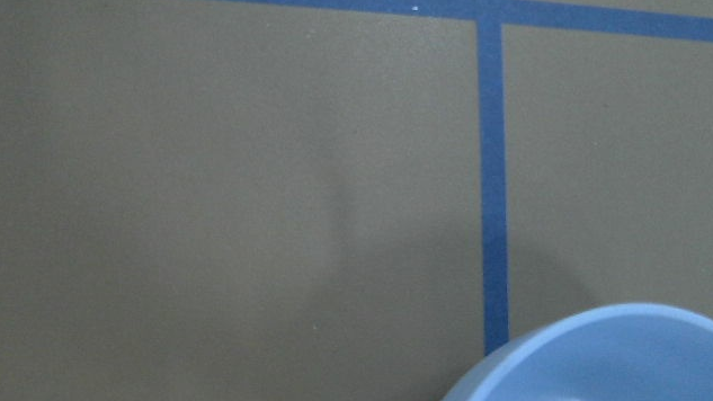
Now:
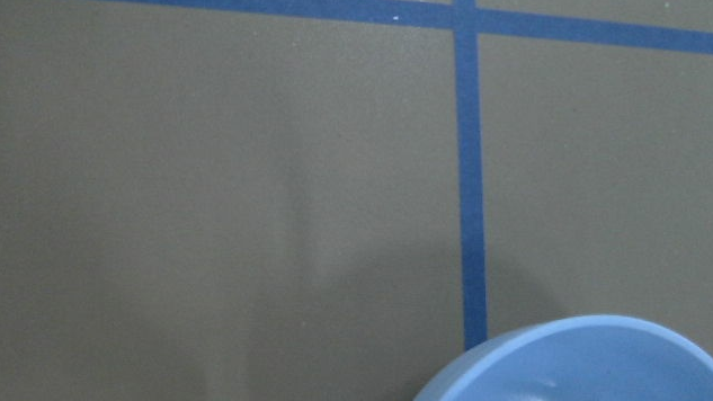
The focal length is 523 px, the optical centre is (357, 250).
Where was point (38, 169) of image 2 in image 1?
out of view
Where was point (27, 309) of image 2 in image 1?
out of view
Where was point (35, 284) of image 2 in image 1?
out of view
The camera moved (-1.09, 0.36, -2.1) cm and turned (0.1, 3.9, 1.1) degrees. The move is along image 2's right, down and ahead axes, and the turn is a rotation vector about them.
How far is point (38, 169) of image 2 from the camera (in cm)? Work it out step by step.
Match in image 1: out of view, so can't triangulate
Estimated depth ≈ 18.5 cm
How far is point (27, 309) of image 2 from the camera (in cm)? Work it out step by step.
Match in image 1: out of view, so can't triangulate
Estimated depth ≈ 18.2 cm
